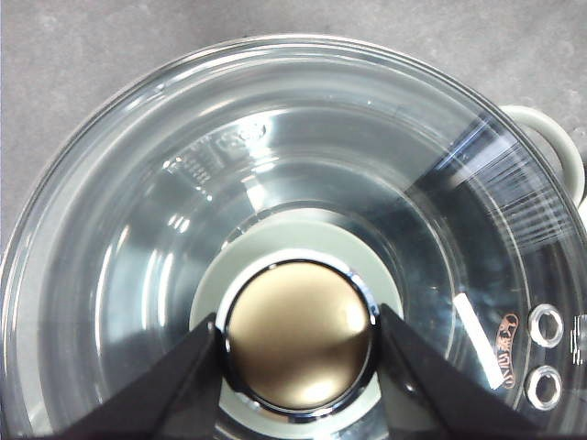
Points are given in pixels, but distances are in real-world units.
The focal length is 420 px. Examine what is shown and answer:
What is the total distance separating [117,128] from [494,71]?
0.30 metres

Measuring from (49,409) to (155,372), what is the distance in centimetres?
11.7

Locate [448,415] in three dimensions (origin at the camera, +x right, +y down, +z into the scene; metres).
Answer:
(0.025, 0.034, 0.072)

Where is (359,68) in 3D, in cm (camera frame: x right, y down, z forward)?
(2.4, -6.8, 18.7)

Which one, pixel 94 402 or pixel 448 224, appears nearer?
pixel 94 402

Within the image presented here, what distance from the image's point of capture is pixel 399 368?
91 mm

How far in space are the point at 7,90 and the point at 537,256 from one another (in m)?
0.41

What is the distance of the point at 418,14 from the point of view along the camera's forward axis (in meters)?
0.36

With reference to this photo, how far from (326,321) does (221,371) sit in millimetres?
31

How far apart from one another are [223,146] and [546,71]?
0.29 m

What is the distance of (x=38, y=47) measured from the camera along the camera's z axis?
35.3 cm

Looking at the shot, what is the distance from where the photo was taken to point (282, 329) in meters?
0.12

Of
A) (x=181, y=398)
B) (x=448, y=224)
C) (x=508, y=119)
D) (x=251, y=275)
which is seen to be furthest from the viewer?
(x=448, y=224)

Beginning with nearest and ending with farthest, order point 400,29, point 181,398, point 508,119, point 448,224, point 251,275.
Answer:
point 181,398
point 251,275
point 508,119
point 448,224
point 400,29

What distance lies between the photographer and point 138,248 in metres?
0.20

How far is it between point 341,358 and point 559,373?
0.389ft

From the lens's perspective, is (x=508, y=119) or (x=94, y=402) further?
(x=508, y=119)

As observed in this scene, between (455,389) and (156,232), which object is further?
(156,232)

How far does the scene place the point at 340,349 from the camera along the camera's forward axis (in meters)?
0.11

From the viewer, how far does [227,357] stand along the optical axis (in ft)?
0.35

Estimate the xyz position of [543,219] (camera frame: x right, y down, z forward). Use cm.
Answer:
(10.6, 0.0, 18.7)

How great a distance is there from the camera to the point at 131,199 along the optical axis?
19.5 cm

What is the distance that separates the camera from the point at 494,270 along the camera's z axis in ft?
0.65
